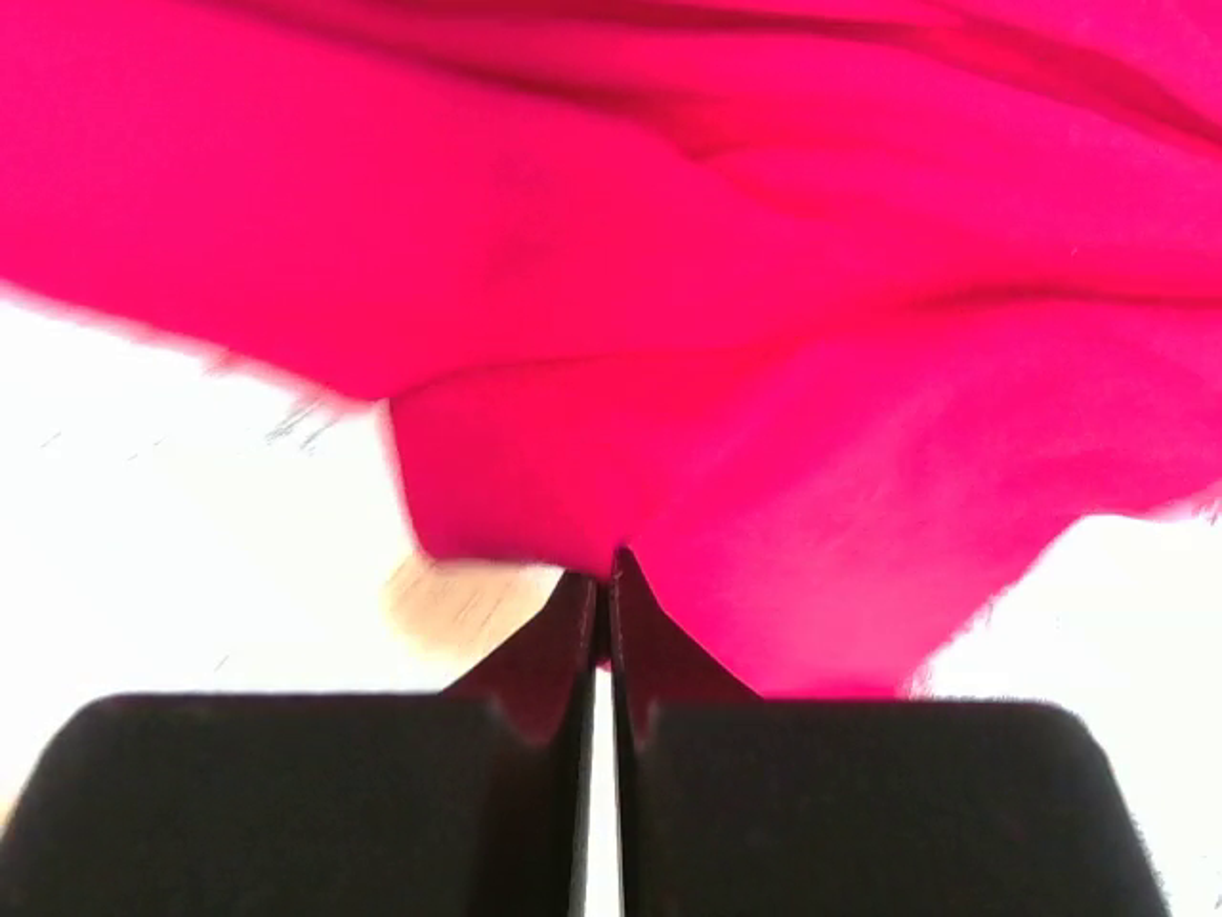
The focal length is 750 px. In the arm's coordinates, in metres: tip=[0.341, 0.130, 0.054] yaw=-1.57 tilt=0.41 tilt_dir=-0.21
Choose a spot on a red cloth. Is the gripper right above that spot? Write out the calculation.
Red cloth: at (812, 300)
Going straight down, the gripper lands at: (593, 483)
Offset right in the image ≈ 0.051 m
Offset up in the image ≈ 0.041 m
Image right, in the arm's axes = (cos(yaw), sin(yaw)) = (cos(-1.57), sin(-1.57)) = (0.001, -1.000)
Image up, in the arm's axes = (-sin(yaw), cos(yaw)) = (1.000, 0.001)
Move = offset right × image right + offset up × image up = 0.051 × (0.001, -1.000) + 0.041 × (1.000, 0.001) = (0.041, -0.051) m
Target = tip + move = (0.341, 0.130) + (0.041, -0.051) = (0.382, 0.079) m
Length of the move = √(0.041² + (-0.051)²) = 0.065 m
Lined up (within 0.02 m)? 0.065 ≥ 0.02, so no
